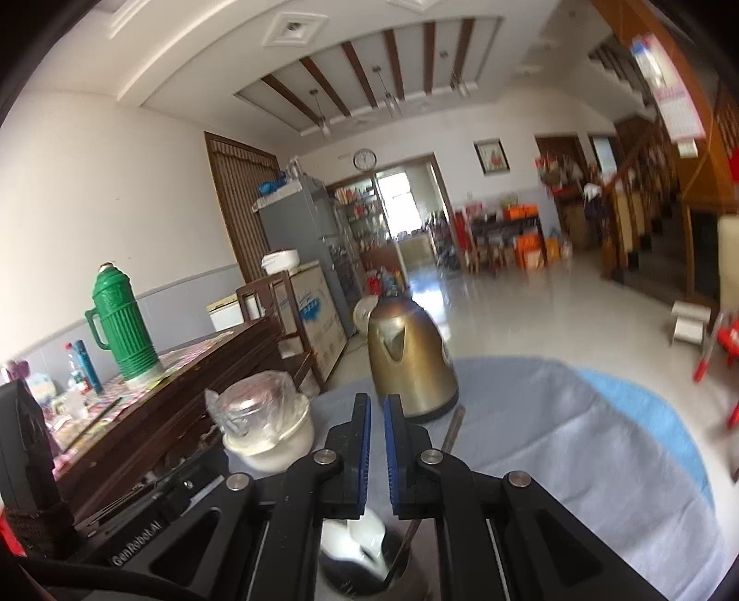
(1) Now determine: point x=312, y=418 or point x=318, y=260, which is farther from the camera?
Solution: Point x=318, y=260.
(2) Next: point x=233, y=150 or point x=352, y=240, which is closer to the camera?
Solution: Point x=233, y=150.
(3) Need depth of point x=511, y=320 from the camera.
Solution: 2.17 m.
